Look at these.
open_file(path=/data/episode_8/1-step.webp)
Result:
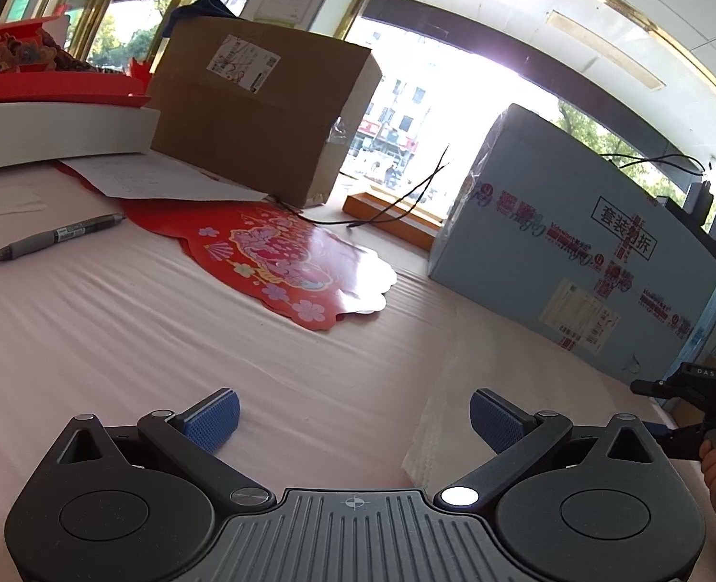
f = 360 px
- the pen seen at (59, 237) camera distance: 19.1 centimetres
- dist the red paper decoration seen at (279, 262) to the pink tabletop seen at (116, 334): 17.7 centimetres
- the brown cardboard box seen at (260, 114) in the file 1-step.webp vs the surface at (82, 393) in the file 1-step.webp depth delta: 40.0 centimetres
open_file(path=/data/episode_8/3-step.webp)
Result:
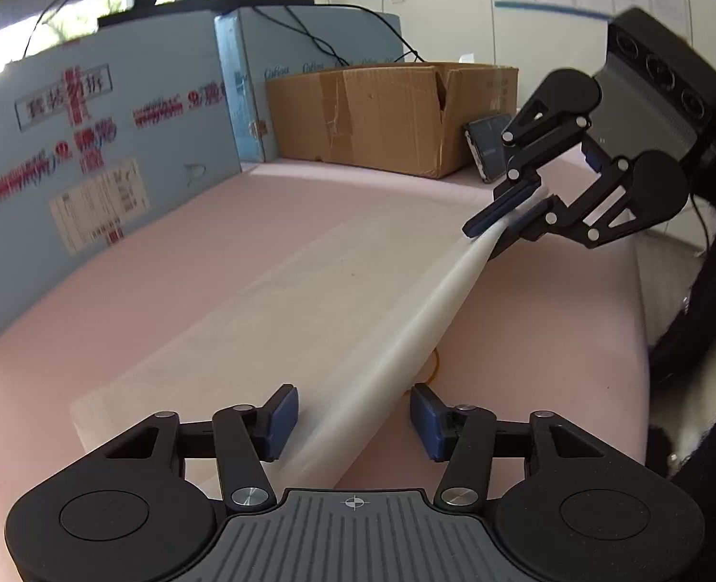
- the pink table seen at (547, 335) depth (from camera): 18.9 centimetres
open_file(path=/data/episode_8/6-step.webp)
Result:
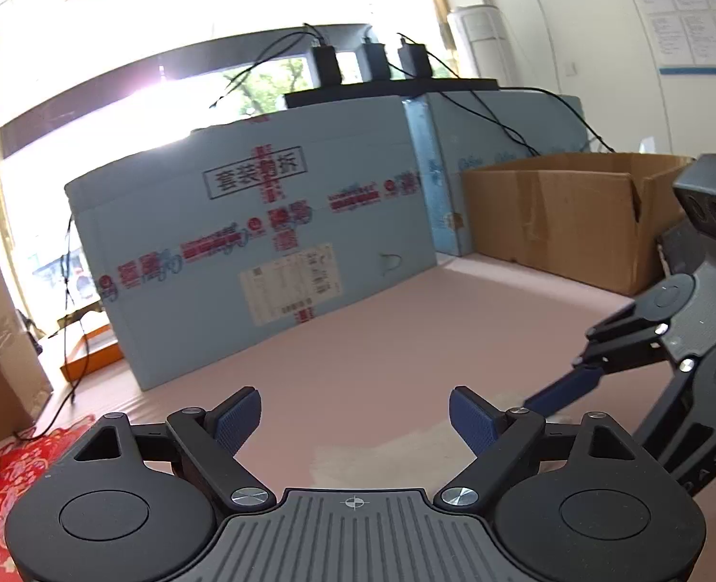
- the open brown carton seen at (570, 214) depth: 36.3 centimetres
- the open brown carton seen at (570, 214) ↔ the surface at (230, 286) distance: 42.0 centimetres
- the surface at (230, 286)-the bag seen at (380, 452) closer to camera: the bag seen at (380, 452)
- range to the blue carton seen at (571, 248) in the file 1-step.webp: 43.8 centimetres
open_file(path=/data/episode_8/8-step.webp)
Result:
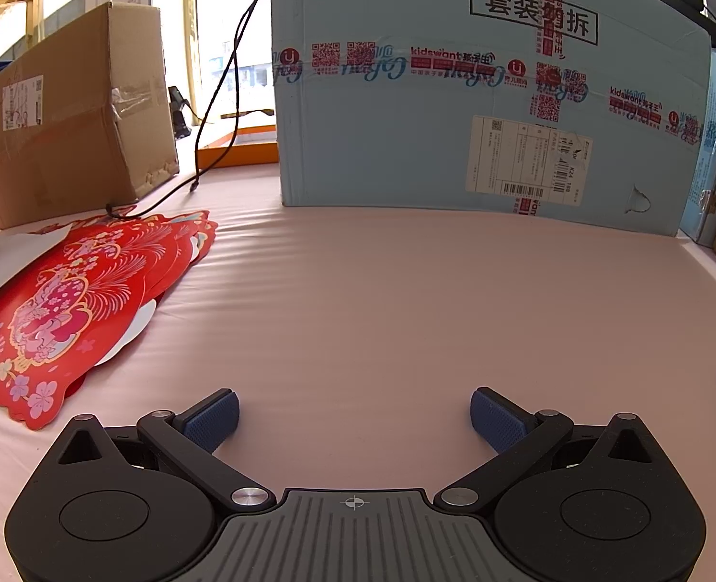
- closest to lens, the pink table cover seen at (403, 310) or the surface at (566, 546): the surface at (566, 546)
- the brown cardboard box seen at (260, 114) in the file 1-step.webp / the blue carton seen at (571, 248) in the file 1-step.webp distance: 51.6 centimetres
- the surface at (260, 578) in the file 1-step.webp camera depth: 3.7 centimetres
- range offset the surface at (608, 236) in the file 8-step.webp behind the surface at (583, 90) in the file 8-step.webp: 5.2 centimetres
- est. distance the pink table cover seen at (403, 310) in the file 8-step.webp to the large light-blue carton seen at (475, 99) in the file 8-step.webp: 20.3 centimetres
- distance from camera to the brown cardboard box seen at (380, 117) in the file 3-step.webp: 40.6 centimetres
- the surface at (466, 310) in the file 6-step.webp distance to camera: 40.0 centimetres
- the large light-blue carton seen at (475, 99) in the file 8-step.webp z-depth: 26.7 centimetres
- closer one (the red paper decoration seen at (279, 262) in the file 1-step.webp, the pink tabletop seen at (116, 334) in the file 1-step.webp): the pink tabletop
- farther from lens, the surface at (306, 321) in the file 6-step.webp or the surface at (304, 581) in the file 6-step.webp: the surface at (306, 321) in the file 6-step.webp
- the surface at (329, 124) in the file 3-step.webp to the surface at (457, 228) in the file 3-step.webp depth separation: 16.1 centimetres
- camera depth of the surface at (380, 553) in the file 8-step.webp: 4.6 centimetres
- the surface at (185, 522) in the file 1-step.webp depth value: 4.6 centimetres
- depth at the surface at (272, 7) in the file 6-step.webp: 253.2 centimetres
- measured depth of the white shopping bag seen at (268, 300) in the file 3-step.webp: 24.5 centimetres
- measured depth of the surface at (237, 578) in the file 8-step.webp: 3.9 centimetres
